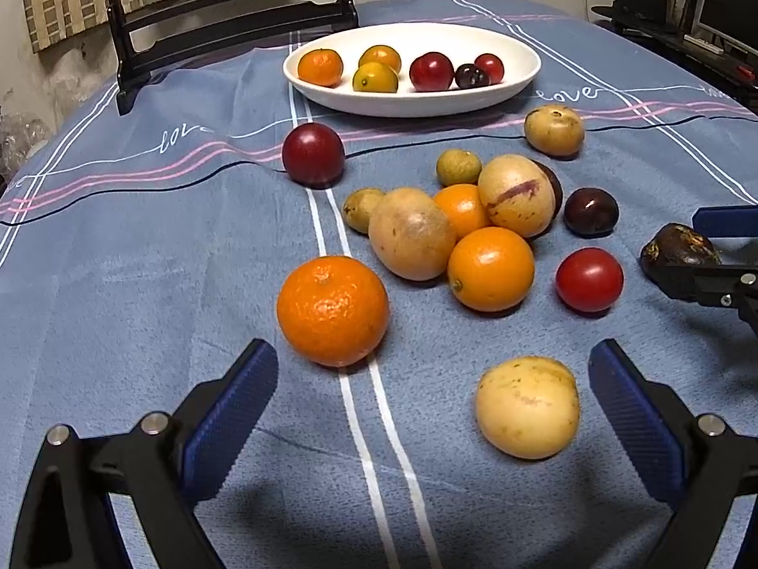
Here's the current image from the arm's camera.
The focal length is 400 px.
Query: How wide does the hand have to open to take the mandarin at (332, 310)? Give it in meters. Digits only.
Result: 0.043
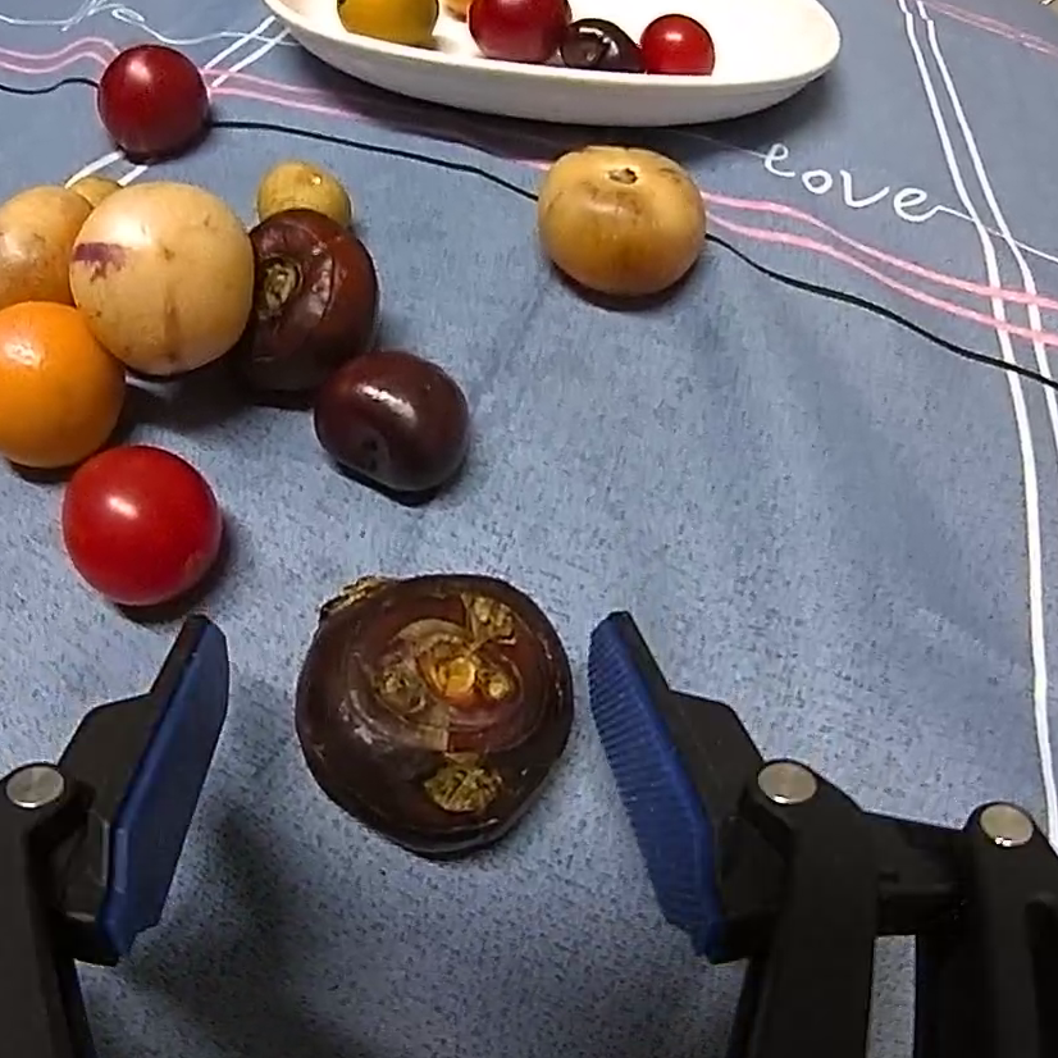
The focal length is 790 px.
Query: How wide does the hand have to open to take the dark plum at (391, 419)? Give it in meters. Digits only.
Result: 0.032
